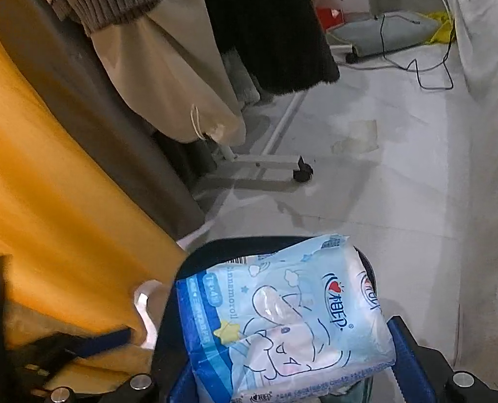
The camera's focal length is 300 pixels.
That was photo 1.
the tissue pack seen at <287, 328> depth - 0.09 m
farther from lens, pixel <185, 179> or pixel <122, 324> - Pixel <185, 179>
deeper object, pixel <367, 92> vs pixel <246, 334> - Pixel <367, 92>
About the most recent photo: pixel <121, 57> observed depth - 0.38 m
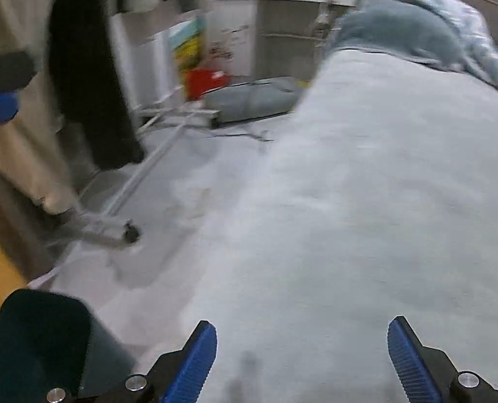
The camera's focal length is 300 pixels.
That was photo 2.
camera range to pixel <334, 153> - 0.30 m
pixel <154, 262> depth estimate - 0.75 m
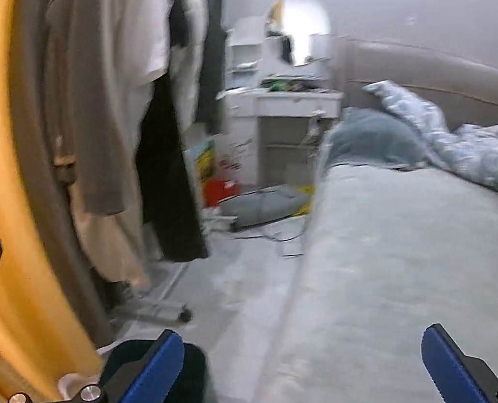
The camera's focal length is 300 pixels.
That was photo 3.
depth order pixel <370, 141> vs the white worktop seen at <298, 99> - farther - The white worktop seen at <298, 99>
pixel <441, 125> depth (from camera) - 1.18 m
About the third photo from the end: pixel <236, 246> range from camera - 0.33 m
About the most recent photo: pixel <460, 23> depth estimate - 1.40 m
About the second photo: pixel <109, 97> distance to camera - 0.49 m
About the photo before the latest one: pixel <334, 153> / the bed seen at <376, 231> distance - 0.11 m
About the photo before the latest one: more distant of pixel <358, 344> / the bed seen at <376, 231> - The bed seen at <376, 231>
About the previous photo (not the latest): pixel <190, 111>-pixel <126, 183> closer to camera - Pixel <126, 183>
